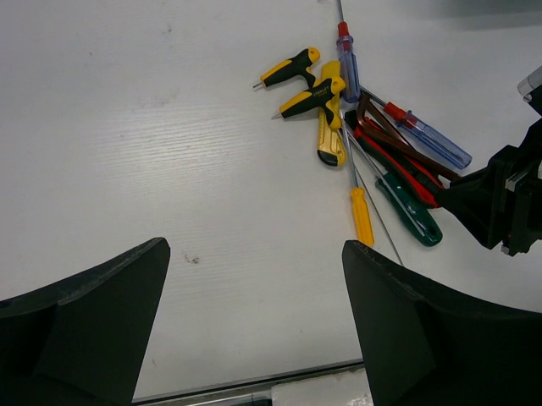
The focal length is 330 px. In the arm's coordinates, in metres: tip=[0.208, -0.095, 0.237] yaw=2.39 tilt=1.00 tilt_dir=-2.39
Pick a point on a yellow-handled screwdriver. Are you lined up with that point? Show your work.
Yellow-handled screwdriver: pixel (318, 96)
Spot straight below the gripper: (242, 246)
Offset right in the image ≈ 0.081 m
Offset up in the image ≈ 0.166 m
Image right, in the arm's axes = (cos(yaw), sin(yaw)) = (cos(2.39), sin(2.39)) = (-0.731, 0.683)
Image up, in the arm's axes = (-sin(yaw), cos(yaw)) = (-0.683, -0.731)
Move = offset right × image right + offset up × image up = 0.081 × (-0.731, 0.683) + 0.166 × (-0.683, -0.731) = (-0.173, -0.066) m
Goal = tip + move = (0.208, -0.095) + (-0.173, -0.066) = (0.035, -0.161) m
Distance to move = √((-0.173)² + (-0.066)²) = 0.185 m
Lined up (within 0.02 m)? 0.185 ≥ 0.02, so no
